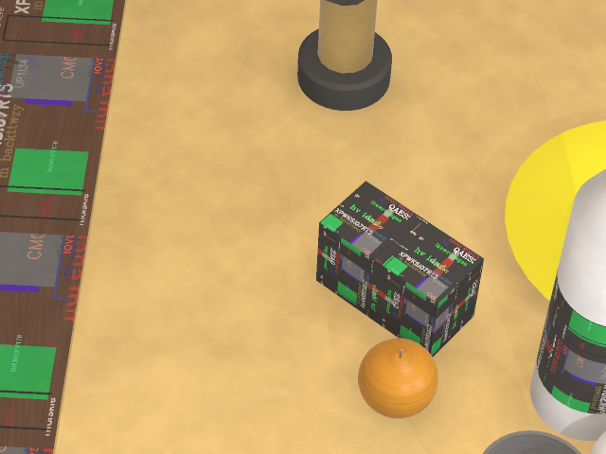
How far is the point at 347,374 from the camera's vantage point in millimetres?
1401

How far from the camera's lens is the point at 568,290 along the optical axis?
1.25m

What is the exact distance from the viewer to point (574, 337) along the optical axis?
1.27m

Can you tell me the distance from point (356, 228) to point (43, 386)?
1045 mm

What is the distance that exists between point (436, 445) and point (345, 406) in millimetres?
80

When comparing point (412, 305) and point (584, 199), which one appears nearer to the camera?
point (584, 199)

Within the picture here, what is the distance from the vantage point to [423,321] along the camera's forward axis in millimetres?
1380

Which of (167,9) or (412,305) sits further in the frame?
(167,9)

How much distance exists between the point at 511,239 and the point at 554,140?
4.96 inches

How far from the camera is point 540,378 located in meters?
1.35

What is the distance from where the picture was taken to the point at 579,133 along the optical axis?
1.56 metres

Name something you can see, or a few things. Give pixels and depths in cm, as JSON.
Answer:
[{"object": "box", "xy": [398, 268], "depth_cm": 136.9}]

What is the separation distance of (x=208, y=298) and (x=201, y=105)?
223mm

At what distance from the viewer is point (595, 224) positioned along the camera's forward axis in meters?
1.19

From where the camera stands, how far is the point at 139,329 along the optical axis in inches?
56.03

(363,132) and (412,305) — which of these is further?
(363,132)

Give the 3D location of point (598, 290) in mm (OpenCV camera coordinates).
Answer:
(212, 46, 1221)

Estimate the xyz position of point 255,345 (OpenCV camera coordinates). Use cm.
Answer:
(-4.0, 9.9, 141.6)
